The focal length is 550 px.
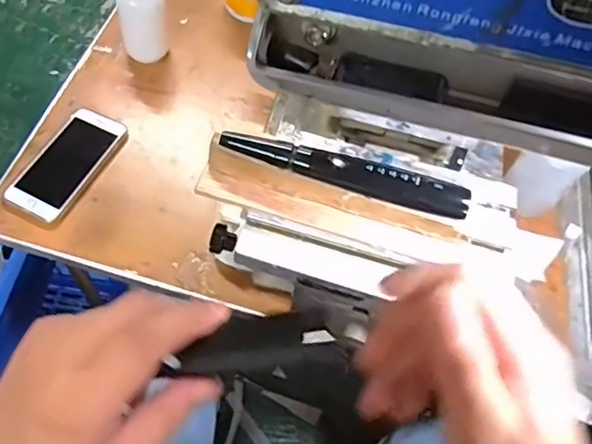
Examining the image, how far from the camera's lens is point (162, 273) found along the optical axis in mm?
611

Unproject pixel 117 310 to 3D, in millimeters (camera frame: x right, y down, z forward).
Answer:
(-94, 45, 287)

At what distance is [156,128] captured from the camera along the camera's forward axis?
707 millimetres

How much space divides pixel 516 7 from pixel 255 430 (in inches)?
44.58

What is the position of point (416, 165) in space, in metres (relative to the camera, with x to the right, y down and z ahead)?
(0.093, -0.047, 0.441)

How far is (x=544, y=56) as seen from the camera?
0.163m

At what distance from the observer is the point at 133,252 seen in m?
0.614

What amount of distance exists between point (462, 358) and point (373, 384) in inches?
3.26

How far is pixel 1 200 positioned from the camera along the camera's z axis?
0.619 meters

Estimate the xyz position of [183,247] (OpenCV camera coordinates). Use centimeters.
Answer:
(-12.9, 2.7, 62.2)

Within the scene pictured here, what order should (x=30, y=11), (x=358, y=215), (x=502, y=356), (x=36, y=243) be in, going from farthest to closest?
1. (x=30, y=11)
2. (x=36, y=243)
3. (x=358, y=215)
4. (x=502, y=356)

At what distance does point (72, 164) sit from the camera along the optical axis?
651 mm

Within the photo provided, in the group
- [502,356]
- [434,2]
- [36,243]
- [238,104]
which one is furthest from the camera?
[238,104]

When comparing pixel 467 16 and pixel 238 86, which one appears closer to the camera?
pixel 467 16

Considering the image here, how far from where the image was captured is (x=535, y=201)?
64.3 centimetres

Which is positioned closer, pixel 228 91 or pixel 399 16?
pixel 399 16

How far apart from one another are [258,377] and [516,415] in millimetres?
994

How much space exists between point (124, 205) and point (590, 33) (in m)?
0.568

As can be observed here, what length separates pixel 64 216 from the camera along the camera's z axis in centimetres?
62.2

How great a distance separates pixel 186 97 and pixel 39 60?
3.622 ft

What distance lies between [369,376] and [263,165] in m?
0.161

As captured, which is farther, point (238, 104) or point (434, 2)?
point (238, 104)

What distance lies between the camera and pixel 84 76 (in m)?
0.726
